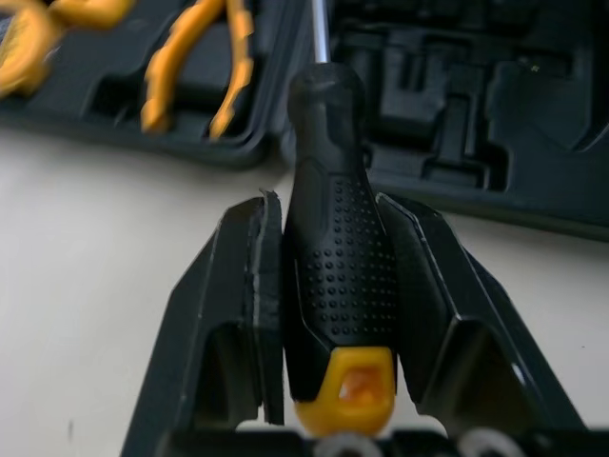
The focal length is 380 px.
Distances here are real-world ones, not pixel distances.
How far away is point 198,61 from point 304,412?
178 mm

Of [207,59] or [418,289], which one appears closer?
[418,289]

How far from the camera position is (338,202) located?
0.07m

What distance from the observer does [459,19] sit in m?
0.20

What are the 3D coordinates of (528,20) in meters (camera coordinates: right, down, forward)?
(0.117, -0.108, 0.191)

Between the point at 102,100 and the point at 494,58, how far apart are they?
20.5 centimetres

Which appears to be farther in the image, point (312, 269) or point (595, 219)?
point (595, 219)

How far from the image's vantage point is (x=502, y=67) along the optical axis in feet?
0.61

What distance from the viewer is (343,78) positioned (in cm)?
9.1

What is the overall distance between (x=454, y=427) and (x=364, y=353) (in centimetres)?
2.0

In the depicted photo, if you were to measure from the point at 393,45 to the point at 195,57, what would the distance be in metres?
0.10

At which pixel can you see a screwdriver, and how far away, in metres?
(332, 268), 0.067 metres

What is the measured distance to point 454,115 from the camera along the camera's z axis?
0.590ft

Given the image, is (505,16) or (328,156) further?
(505,16)

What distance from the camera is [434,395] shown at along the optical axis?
6.2cm

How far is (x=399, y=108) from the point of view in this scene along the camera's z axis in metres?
0.18

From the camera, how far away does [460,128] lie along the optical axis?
0.18 metres

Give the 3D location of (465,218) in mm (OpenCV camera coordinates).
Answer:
(73, -4, 169)
